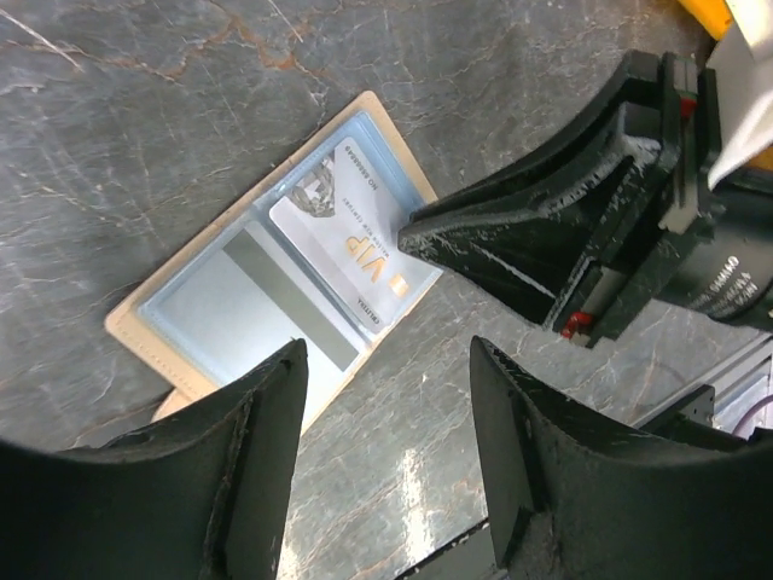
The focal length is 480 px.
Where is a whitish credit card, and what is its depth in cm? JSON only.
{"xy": [339, 214], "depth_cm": 23.3}
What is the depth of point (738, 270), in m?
0.159
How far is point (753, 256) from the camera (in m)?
0.156
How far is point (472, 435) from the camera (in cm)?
31.6
